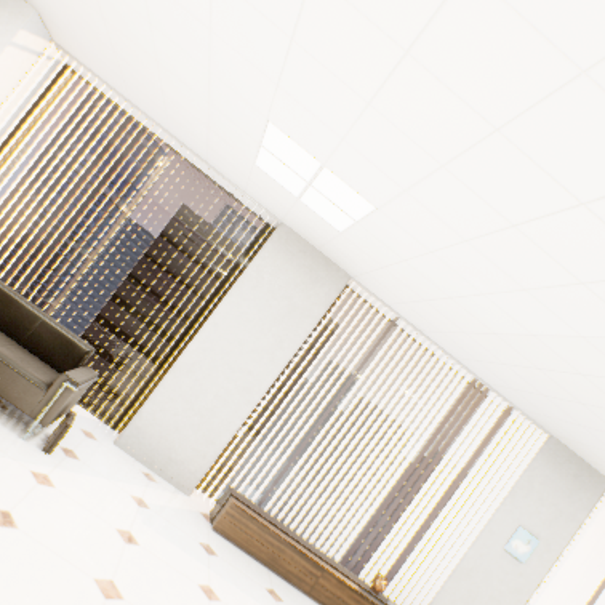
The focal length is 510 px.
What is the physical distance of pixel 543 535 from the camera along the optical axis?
6124 millimetres

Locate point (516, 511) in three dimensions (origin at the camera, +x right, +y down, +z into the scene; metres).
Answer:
(2.48, 2.47, 6.07)

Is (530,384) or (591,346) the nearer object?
(591,346)

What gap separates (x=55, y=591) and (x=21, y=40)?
4873 millimetres

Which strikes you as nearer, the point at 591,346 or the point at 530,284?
the point at 530,284

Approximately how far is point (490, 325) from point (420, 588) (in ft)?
12.2

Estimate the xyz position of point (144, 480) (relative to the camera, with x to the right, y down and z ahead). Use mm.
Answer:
(-1577, 1778, 4855)

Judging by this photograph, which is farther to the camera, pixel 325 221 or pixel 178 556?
pixel 325 221

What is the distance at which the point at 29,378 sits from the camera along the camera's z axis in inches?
153

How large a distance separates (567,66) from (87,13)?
3733 millimetres

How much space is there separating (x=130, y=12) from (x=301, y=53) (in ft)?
5.29

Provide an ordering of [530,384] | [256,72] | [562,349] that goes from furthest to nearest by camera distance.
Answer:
1. [530,384]
2. [562,349]
3. [256,72]

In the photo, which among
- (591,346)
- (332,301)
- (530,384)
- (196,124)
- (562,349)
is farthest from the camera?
(332,301)

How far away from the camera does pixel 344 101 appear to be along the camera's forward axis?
2861 mm

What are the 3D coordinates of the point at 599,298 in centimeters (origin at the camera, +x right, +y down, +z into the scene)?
(160, -1, 295)

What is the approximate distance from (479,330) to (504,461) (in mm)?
2712

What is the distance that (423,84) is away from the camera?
235cm

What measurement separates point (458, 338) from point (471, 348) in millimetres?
160

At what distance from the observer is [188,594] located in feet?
11.2

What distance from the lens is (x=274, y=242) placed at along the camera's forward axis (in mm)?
5657

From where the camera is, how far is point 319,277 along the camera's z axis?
5737mm

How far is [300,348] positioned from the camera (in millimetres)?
6106

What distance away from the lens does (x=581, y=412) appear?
4.78 metres
